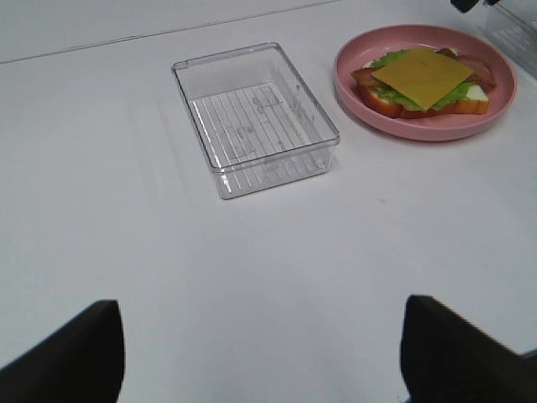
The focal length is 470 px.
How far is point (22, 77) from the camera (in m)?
0.615
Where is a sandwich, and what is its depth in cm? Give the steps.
Pixel: (416, 83)
Endpoints: (357, 87), (492, 77)
Size in pixels = √((492 − 357)² + (87 − 77)²) = 135 px
Real size ≈ 15.7 cm
Distance = focal length × real size ÷ size in pixels = 470 × 15.7 ÷ 135 = 54.7 cm
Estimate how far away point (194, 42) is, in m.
0.665
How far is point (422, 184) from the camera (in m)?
0.481
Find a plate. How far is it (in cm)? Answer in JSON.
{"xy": [378, 42], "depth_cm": 62.2}
